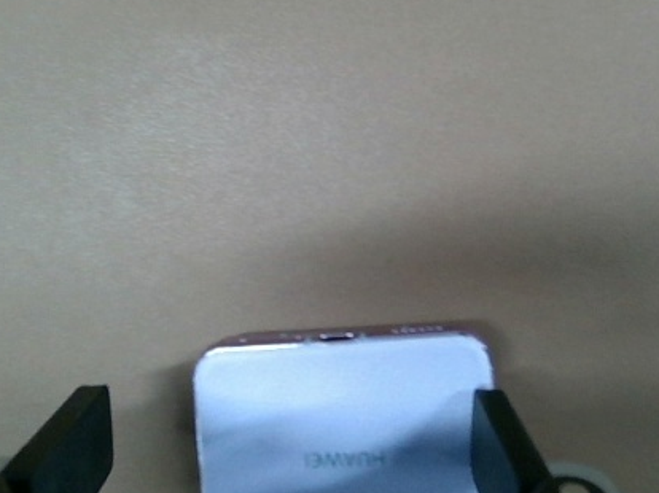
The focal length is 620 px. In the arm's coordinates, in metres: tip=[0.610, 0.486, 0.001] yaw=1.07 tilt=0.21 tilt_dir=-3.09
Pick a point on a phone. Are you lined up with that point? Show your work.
Phone: pixel (344, 442)
Where the gripper would land: (299, 406)
Gap right in the image ≈ 0.013 m
Gap up in the image ≈ -0.004 m
Image right, in the arm's axes = (cos(yaw), sin(yaw)) = (cos(1.07), sin(1.07)) = (0.480, 0.877)
Image up, in the arm's axes = (-sin(yaw), cos(yaw)) = (-0.877, 0.480)
Move = gap right × image right + gap up × image up = 0.013 × (0.480, 0.877) + (-0.004) × (-0.877, 0.480) = (0.010, 0.009) m
Goal = tip + move = (0.610, 0.486) + (0.010, 0.009) = (0.620, 0.495) m
Distance to move = √(0.010² + 0.009²) = 0.013 m
Lined up (within 0.02 m)? 0.013 < 0.02, so yes
